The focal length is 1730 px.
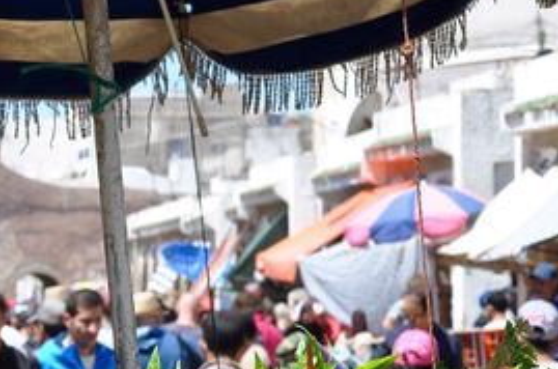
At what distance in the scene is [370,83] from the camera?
16.9 feet

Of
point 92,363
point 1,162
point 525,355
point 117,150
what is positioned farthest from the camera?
point 1,162

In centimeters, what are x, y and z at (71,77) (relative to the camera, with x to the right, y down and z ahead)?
(-64, -33, 535)

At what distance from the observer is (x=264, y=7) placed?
5086 millimetres

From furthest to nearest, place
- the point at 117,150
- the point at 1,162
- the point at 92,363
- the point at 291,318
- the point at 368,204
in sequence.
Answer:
1. the point at 1,162
2. the point at 368,204
3. the point at 291,318
4. the point at 92,363
5. the point at 117,150

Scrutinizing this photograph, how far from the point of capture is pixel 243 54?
519 cm

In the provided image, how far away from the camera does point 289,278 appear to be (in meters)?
23.2

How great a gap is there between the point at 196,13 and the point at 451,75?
2737 cm

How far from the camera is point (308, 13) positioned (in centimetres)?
504

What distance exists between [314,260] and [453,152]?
6426mm

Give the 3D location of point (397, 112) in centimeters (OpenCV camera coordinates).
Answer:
(191, -115, 2789)

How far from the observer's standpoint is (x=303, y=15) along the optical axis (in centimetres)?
504

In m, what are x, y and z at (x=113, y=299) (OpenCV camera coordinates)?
(-0.41, 0.28, 4.28)

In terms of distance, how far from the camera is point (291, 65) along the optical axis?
5182 millimetres

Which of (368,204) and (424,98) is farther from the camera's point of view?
(424,98)

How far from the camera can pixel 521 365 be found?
302 centimetres

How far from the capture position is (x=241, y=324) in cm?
794

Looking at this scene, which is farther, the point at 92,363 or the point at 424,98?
the point at 424,98

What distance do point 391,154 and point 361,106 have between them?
21420 mm

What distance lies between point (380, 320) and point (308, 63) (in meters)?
13.8

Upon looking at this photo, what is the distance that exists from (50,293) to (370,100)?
31.2 ft

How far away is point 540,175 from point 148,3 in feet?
49.2

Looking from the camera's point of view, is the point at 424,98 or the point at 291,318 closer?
the point at 291,318
